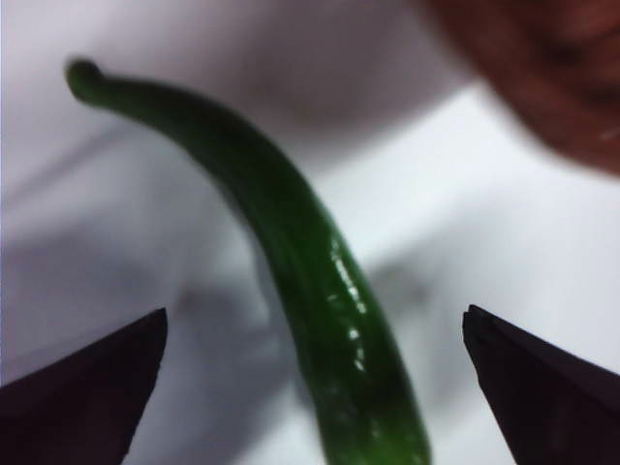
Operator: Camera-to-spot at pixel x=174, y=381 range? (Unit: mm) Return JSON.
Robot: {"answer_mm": 88}
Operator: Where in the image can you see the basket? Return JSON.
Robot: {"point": null}
